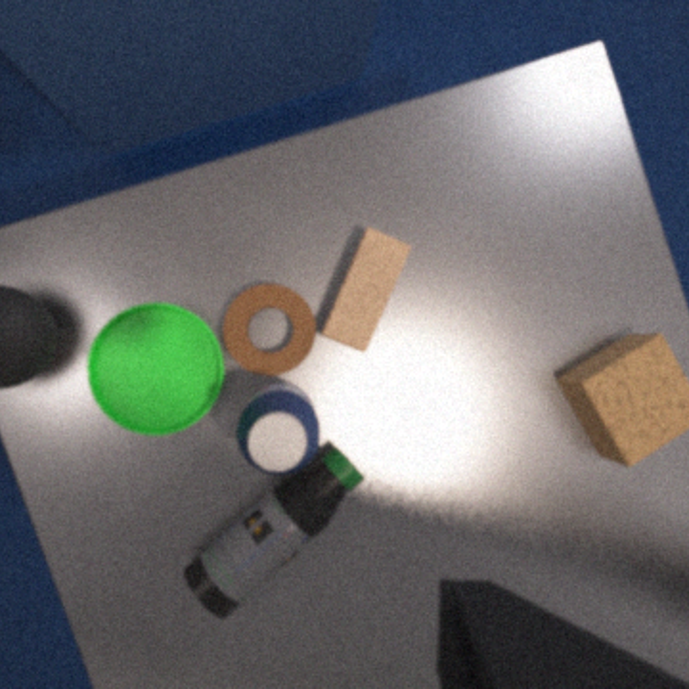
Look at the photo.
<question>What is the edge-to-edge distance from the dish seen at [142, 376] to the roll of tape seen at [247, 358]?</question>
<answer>Around 5 mm.</answer>
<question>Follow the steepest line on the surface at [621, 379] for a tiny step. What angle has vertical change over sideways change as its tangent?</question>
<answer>Around 0 degrees.</answer>
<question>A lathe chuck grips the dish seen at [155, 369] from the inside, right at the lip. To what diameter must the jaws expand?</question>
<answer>Around 86 mm.</answer>
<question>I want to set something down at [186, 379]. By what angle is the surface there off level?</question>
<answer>Around 0 degrees.</answer>
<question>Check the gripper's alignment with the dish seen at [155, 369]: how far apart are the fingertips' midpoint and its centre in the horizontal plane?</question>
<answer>Around 85 mm.</answer>
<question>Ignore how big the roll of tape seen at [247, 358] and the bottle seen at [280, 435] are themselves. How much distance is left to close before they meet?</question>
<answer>Around 6 mm.</answer>
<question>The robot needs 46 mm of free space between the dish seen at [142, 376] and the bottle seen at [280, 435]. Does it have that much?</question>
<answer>Nope.</answer>
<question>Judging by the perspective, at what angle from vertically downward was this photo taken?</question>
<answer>Around 4 degrees.</answer>
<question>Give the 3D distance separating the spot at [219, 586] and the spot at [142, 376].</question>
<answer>Around 151 mm.</answer>
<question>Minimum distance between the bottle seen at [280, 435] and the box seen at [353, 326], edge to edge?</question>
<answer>Around 40 mm.</answer>
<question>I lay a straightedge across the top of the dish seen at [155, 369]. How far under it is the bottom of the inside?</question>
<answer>Around 11 mm.</answer>
